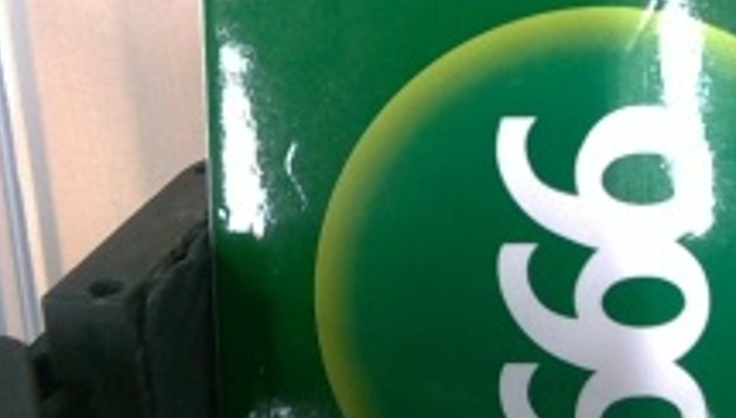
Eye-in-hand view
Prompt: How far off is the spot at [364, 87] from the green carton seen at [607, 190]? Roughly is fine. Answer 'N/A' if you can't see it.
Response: 23mm

